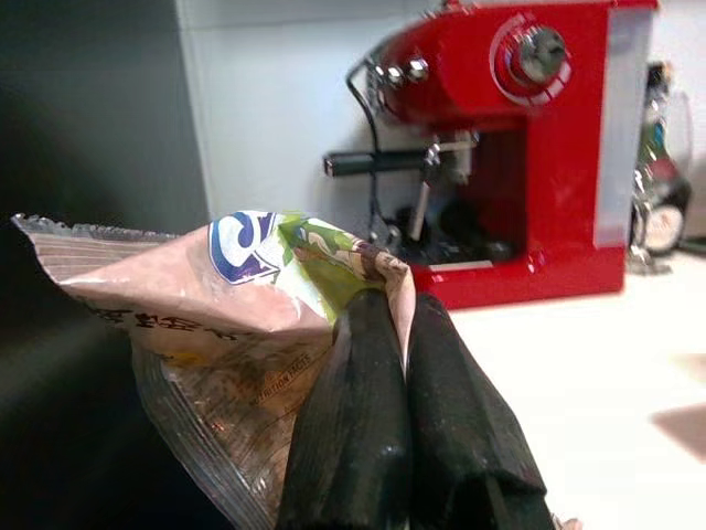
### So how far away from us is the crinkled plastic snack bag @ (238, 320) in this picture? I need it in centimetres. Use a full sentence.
Measured from the camera, the crinkled plastic snack bag @ (238, 320) is 9 cm away.

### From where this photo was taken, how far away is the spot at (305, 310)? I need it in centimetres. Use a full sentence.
The spot at (305, 310) is at a depth of 10 cm.

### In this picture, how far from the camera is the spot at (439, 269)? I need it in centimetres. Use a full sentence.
Measured from the camera, the spot at (439, 269) is 43 cm away.

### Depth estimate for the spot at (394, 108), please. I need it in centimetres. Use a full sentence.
The distance between the lens and the spot at (394, 108) is 44 cm.

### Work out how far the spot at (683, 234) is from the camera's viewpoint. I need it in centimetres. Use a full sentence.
Seen from the camera, the spot at (683, 234) lies at a depth of 53 cm.

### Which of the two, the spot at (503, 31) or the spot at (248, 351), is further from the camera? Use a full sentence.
Between the spot at (503, 31) and the spot at (248, 351), the object deeper in the scene is the spot at (503, 31).

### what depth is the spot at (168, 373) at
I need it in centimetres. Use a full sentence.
The spot at (168, 373) has a depth from the camera of 11 cm.

